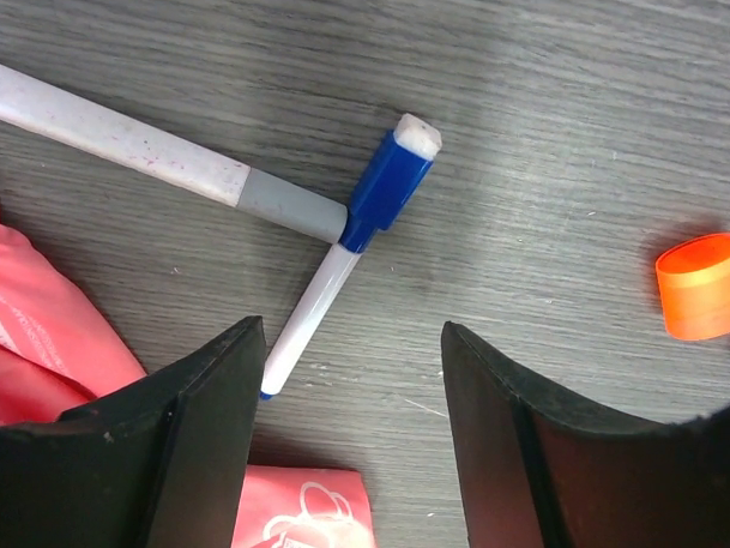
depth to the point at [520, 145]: 5.3 inches
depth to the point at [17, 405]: 5.4 inches
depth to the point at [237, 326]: 5.1 inches
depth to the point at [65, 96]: 4.5 inches
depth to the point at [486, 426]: 3.8 inches
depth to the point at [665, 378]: 7.6 inches
